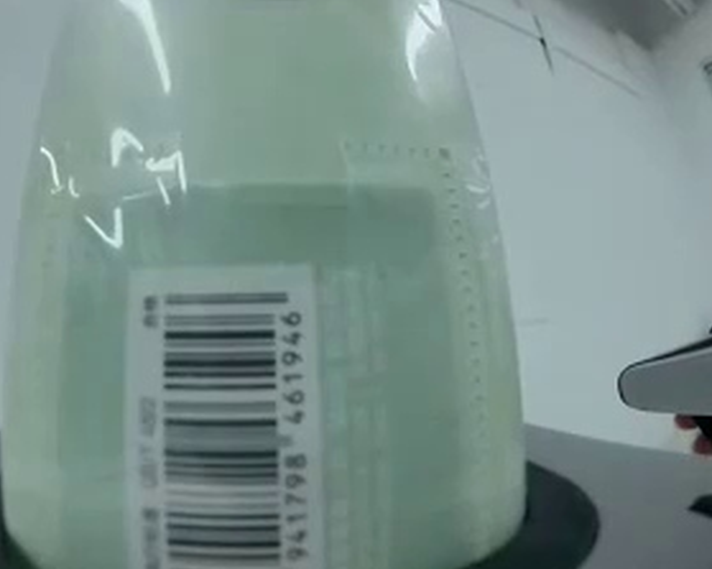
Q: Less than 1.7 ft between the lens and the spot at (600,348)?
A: No
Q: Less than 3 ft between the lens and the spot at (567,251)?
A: No
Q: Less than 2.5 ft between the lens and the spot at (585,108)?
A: No
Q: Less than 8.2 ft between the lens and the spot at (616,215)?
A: Yes
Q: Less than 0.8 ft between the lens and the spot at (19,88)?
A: No
